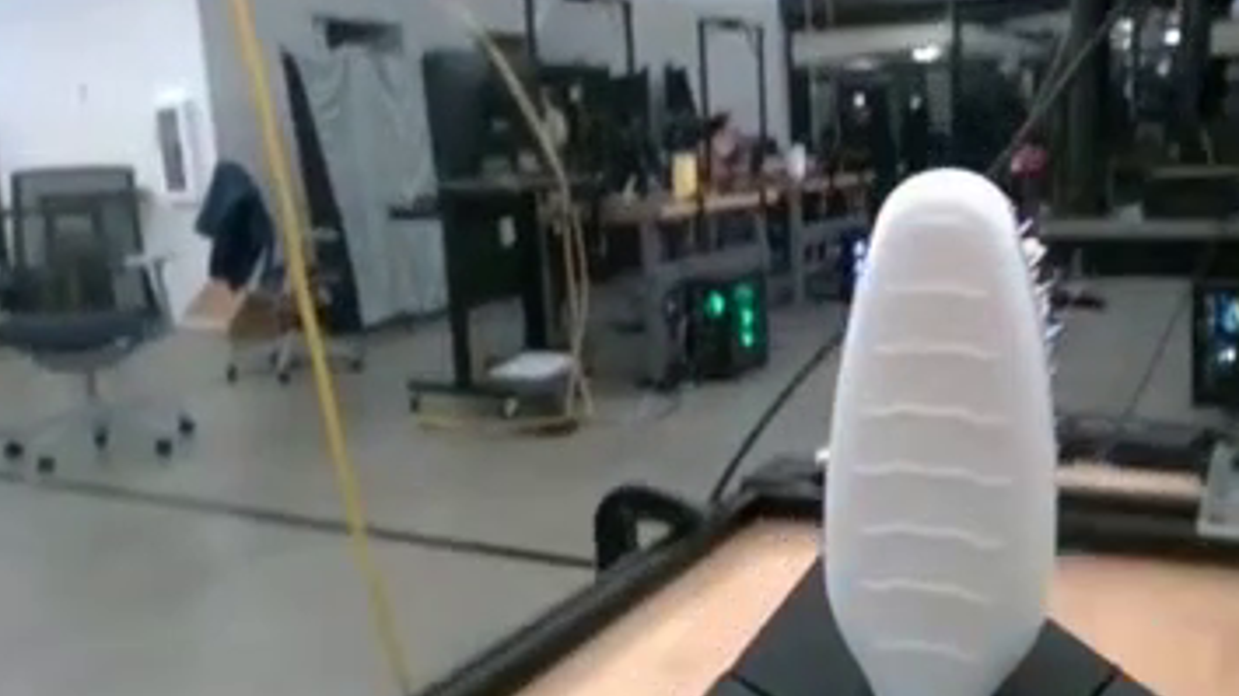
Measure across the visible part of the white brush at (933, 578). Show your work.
Physical span ≈ 1.6 cm
Edge pixels: (824, 578), (1051, 578)
Span in pixels = 1051 - 824 = 227 px
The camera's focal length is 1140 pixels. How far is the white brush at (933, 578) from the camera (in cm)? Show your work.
Distance = focal length × physical span / span in pixels = 1140 × 1.6 / 227 = 8.0 cm
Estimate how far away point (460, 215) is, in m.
4.882
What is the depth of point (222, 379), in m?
5.507
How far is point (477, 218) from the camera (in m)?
4.959
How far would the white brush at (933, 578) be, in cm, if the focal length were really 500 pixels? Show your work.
Distance = focal length × physical span / span in pixels = 500 × 1.6 / 227 = 3.5 cm
